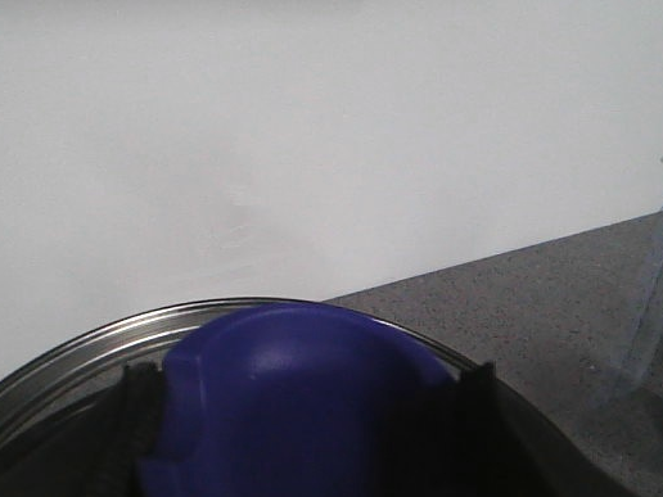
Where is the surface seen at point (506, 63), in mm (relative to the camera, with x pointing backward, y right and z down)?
(-472, 130, -137)

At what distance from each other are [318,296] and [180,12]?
23.6 centimetres

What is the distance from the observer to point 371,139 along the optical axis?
17.37 inches

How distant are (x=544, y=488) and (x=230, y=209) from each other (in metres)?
0.35

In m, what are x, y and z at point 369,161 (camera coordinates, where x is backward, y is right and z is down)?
(-0.449, 0.027, -0.062)

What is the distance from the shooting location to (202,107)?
36.6cm

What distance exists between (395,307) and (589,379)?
14.3 cm

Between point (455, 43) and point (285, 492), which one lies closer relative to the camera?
point (285, 492)

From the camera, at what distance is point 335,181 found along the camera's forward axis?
1.453 feet

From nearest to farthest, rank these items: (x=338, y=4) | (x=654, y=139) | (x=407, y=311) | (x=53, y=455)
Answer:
(x=53, y=455) → (x=338, y=4) → (x=407, y=311) → (x=654, y=139)

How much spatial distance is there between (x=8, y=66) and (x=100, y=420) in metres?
0.28

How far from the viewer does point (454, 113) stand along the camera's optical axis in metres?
0.47

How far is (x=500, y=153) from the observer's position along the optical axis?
51.4 centimetres

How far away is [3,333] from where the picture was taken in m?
0.37

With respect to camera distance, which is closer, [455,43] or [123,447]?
[123,447]

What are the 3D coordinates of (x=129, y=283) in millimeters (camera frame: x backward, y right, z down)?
(-396, -127, 22)

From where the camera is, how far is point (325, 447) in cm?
11.2

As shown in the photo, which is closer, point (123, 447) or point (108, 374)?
point (123, 447)

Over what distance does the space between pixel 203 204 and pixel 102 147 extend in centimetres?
7.3

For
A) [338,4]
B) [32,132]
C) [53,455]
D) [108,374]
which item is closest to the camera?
[53,455]

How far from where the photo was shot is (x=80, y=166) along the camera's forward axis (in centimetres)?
34.7

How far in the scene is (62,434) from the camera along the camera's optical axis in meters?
0.09

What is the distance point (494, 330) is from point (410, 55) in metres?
0.21
